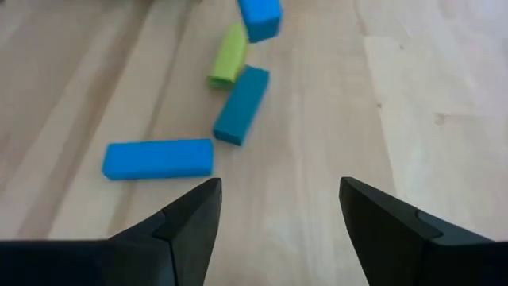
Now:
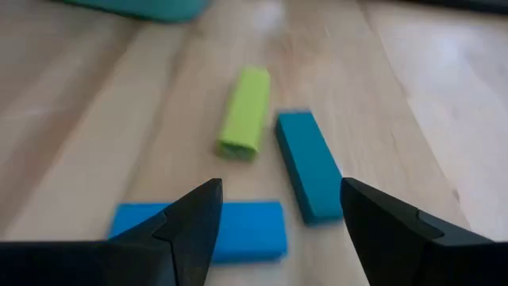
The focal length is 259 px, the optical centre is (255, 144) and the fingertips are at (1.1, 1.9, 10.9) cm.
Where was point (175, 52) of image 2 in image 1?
[181, 14]
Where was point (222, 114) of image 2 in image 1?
[214, 59]
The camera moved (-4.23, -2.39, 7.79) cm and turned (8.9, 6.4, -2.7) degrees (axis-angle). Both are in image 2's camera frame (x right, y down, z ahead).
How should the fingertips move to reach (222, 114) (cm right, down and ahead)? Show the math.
Same point in image 1: (214, 59)
Lens distortion: small
With the camera's turn undone = (214, 59) rotated by (-8.9, -6.4, 2.7) degrees = (189, 98)
Parallax in x = 189 - 222 = -33 px
Pixels from centre = 189 - 255 = -66 px
Depth = (focal length · move right - pixels from centre · move ahead) / parallax = (259 · (-4.23) - (-66) · 7.79) / (-33) = (-1095.57 - (-514.14)) / (-33) = -581.43 / (-33) = 17.6 cm
Right of the camera = (x - centre x) · depth / focal length = (222 - 255) · 17.6 / 259 = -2.2 cm
Down from the camera = (y - centre y) · depth / focal length = (114 - 144) · 17.6 / 259 = -2.0 cm
Offset = (right, down, depth) - fingertips = (-2.2, -2.0, 17.6) - (1.1, 1.9, 10.9) = (-3.3, -3.9, 6.7) cm
Between the fingers? no
